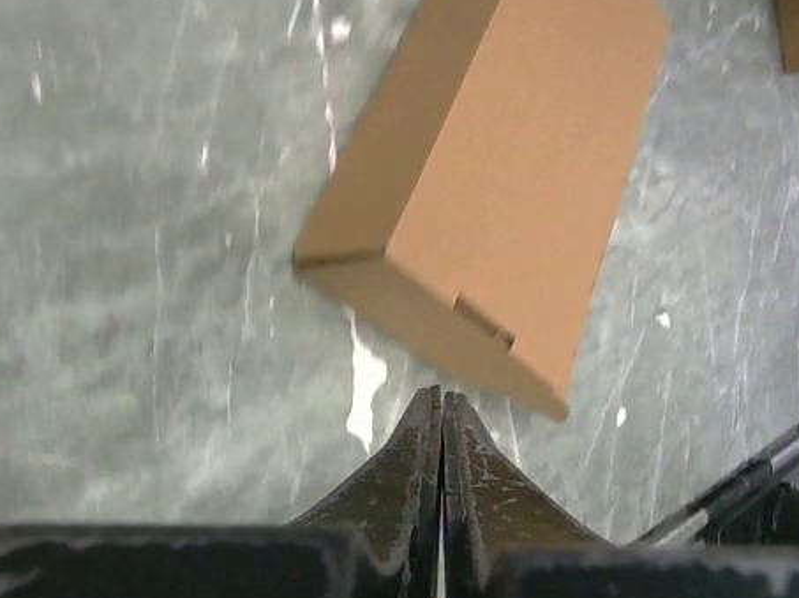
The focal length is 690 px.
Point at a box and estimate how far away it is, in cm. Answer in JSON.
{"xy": [464, 212], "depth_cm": 21.7}
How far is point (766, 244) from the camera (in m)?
0.523
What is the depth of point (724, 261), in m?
0.470
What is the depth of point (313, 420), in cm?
24.0
